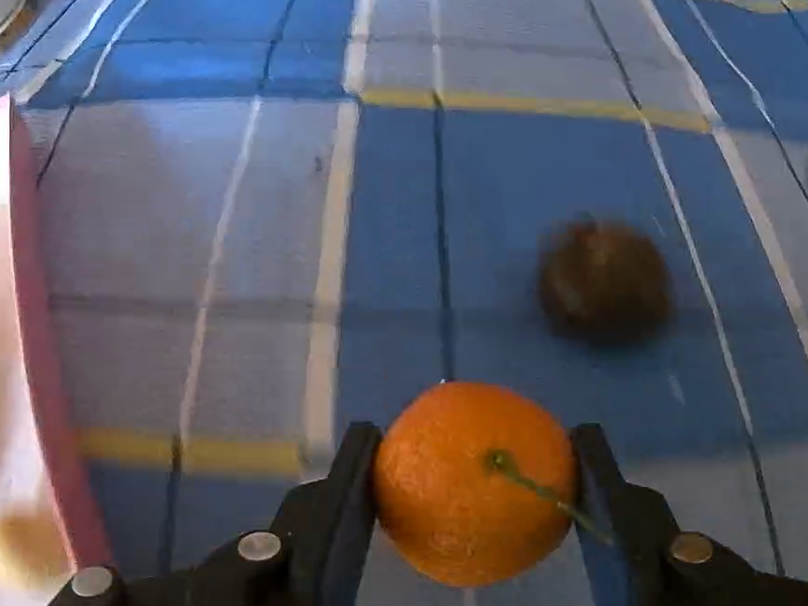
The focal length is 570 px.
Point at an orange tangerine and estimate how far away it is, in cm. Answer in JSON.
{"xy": [474, 480], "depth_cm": 9.0}
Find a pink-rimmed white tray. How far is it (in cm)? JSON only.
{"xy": [20, 244], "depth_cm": 14.3}
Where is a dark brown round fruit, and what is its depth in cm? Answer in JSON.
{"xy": [602, 289], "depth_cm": 16.7}
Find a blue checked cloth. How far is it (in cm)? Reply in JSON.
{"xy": [570, 102], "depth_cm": 25.0}
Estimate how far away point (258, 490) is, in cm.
13.9
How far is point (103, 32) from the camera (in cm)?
25.3
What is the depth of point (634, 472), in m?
0.156
